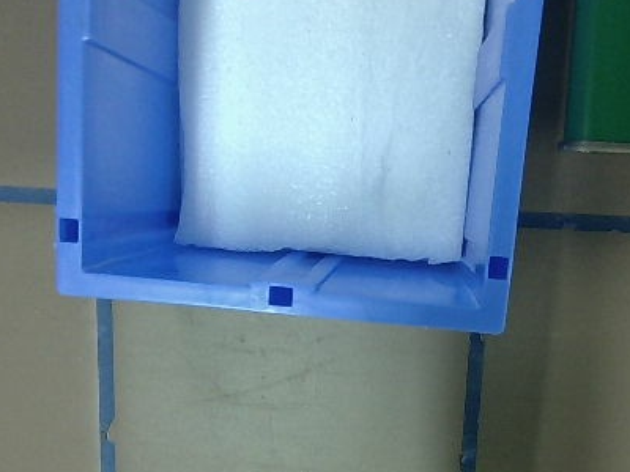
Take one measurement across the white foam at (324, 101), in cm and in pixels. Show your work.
True size: about 16.1 cm
Opposite edges: (182, 94), (471, 109)
Size in pixels = sqrt((471 - 182)^2 + (109 - 94)^2) = 289 px
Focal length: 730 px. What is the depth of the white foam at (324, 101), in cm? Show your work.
Depth = focal length * true size / size in pixels = 730 * 16.1 / 289 = 40.7 cm
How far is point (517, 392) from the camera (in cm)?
47.2
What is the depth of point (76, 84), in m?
0.309
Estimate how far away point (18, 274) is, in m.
0.460
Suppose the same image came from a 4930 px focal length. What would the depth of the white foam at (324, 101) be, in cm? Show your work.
Depth = focal length * true size / size in pixels = 4930 * 16.1 / 289 = 274.6 cm
